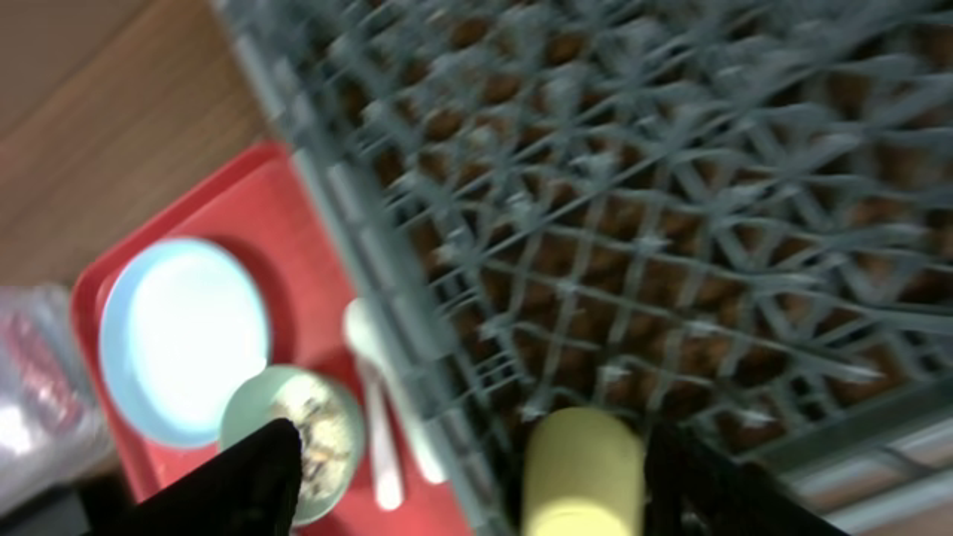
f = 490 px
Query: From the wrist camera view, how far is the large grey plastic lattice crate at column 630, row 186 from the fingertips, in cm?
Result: 29.4 cm.
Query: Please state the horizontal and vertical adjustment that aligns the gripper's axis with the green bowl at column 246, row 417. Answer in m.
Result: Left: 0.188 m / down: 0.208 m.
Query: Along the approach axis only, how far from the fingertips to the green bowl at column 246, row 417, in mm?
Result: 238 mm.
